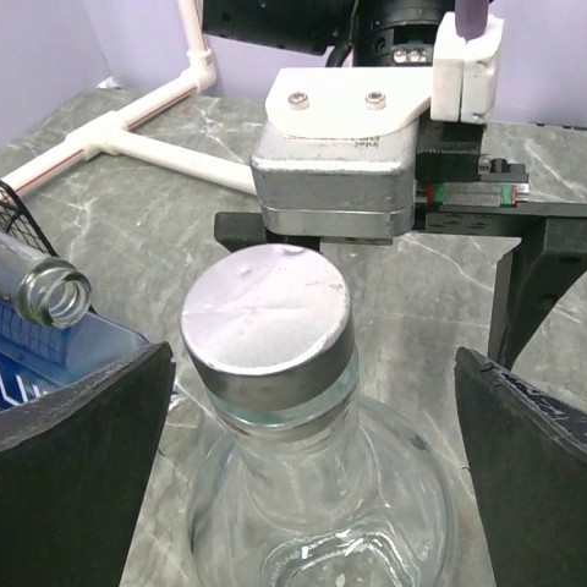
Would the gripper's fingertips need to travel more than 82 millimetres in a straight line to reach the silver cap located at [268, 308]?
1: No
2: Yes
1
In the image, does the silver cap located at [268, 308] appear up or down from the bottle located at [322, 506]?
1: up
2: down
1
